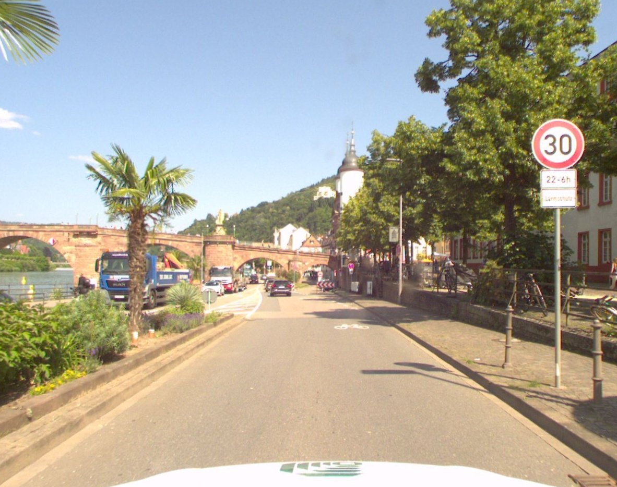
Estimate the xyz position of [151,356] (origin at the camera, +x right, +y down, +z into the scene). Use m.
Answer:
(-2.58, 1.85, 8.26)

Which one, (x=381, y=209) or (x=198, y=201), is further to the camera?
(x=381, y=209)

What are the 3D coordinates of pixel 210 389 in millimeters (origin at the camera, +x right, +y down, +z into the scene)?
(-1309, 1936, 6666)

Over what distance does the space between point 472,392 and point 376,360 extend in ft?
8.93

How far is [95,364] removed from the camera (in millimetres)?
6441

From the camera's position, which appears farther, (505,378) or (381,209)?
(381,209)

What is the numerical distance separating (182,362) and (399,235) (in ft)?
58.0

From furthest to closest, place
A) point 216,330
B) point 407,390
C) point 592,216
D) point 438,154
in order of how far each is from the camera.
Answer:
point 592,216 > point 438,154 > point 216,330 > point 407,390

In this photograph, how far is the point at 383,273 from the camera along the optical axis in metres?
37.7

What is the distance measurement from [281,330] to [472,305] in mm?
5448

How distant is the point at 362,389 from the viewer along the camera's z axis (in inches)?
256

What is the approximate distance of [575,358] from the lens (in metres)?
7.75

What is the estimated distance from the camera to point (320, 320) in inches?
674

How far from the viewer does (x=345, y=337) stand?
39.8 feet

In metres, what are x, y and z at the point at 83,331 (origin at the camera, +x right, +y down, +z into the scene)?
(-3.31, 1.29, 7.43)

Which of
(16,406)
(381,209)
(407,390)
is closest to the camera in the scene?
(16,406)

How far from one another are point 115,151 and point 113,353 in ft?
12.9

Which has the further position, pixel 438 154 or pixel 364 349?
pixel 438 154

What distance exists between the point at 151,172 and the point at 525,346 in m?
7.88

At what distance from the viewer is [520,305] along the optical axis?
42.7 ft

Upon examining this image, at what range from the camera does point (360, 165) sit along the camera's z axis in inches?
1195

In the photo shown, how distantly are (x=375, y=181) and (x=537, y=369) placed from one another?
2329cm

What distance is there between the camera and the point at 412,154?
14.3 m
